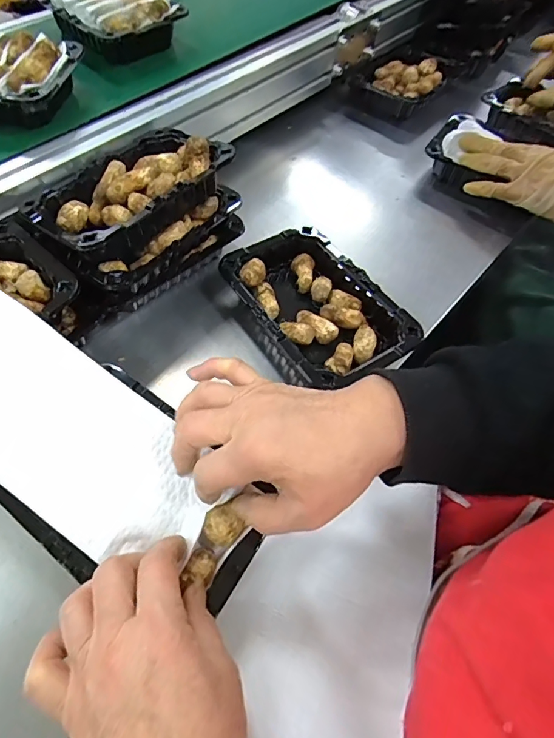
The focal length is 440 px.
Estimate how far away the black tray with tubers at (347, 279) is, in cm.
45.1
